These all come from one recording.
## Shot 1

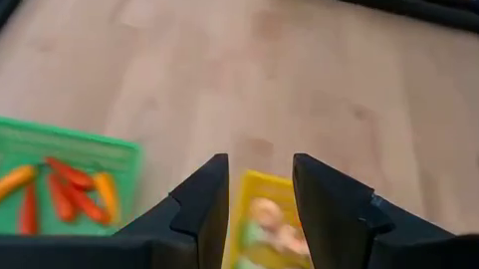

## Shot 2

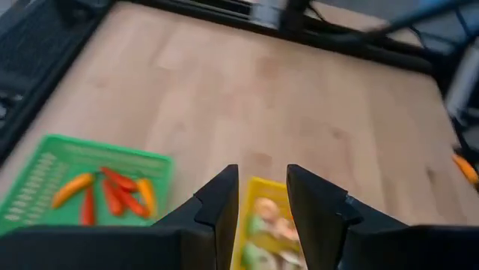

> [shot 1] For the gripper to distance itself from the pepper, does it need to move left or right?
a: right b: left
a: right
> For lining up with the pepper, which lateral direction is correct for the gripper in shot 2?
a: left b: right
a: left
